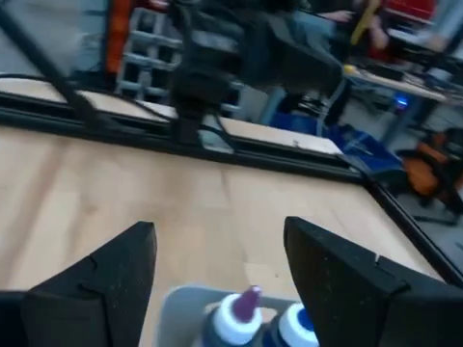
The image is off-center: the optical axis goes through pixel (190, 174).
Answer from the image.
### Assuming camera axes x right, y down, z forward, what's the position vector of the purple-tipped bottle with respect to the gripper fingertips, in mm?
(16, 71, 83)

